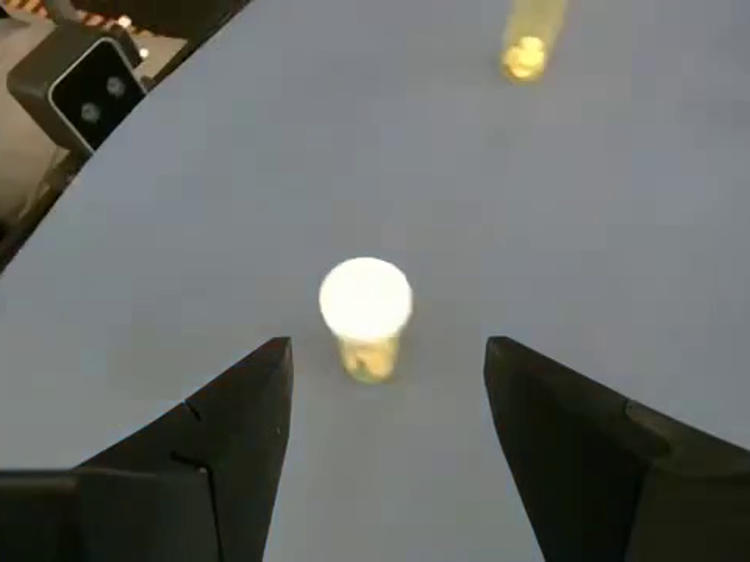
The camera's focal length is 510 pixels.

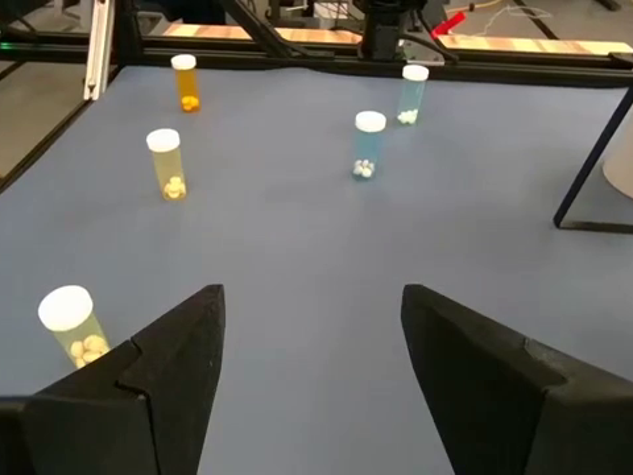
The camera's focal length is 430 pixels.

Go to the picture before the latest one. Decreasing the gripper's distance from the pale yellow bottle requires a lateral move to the right.
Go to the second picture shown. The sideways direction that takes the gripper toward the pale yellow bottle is left.
